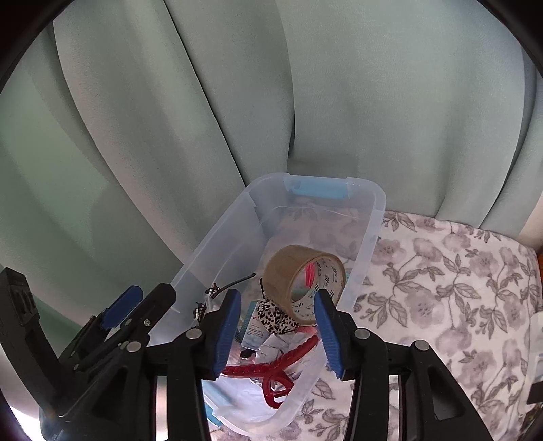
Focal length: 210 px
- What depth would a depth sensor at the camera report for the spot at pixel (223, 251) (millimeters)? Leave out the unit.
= 296
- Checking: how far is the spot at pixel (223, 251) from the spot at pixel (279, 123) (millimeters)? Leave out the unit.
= 216
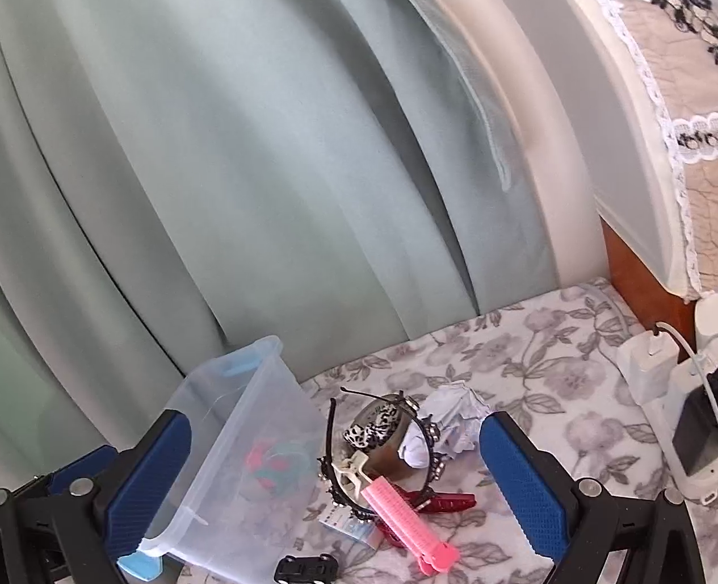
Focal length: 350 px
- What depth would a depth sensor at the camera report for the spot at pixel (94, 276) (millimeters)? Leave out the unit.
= 413
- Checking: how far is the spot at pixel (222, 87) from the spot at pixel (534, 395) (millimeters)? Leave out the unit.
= 500
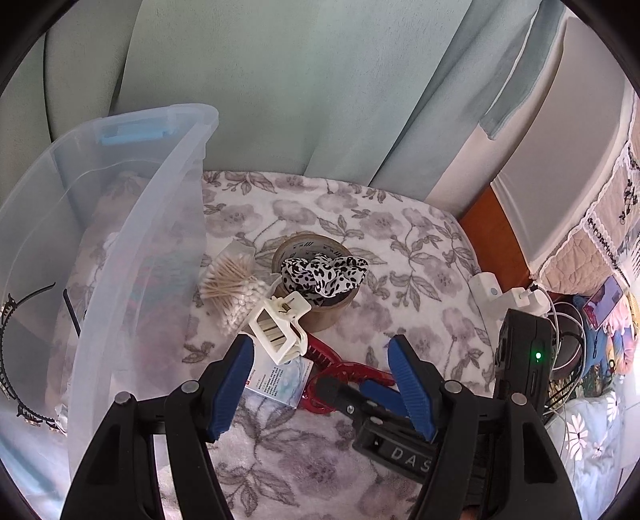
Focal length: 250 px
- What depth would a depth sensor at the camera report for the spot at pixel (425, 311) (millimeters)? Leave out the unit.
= 289
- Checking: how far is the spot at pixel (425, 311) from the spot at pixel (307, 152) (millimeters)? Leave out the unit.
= 273
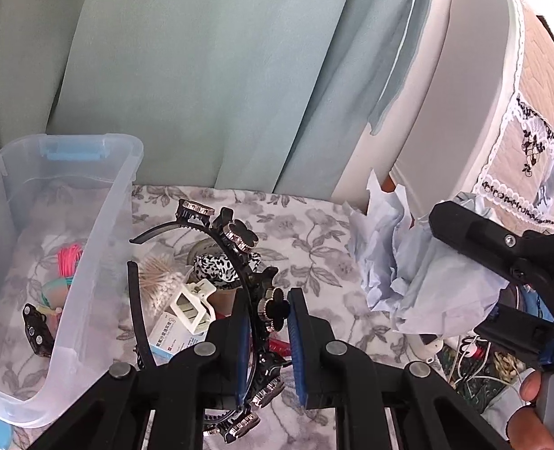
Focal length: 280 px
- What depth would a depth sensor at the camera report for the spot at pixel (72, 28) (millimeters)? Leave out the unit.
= 202
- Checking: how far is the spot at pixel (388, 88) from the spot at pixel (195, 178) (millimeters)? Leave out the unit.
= 347
